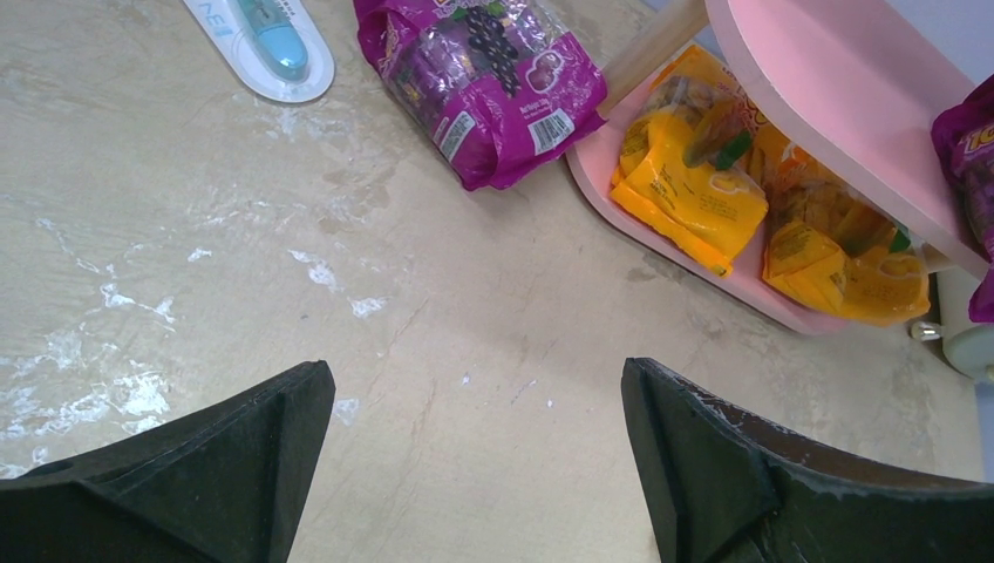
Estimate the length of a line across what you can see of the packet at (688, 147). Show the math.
Physical size ≈ 13.0 cm
Endpoints: (639, 115), (765, 199)
Size in pixels = √((765 − 639)² + (199 − 115)²) = 151 px
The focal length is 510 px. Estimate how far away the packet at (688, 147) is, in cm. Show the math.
Depth = focal length × physical size / size in pixels = 510 × 13.0 / 151 = 43.9 cm
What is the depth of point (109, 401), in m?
0.272
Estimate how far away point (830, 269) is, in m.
0.434
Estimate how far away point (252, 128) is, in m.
0.344
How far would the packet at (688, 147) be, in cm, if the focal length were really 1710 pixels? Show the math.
Depth = focal length × physical size / size in pixels = 1710 × 13.0 / 151 = 147.2 cm
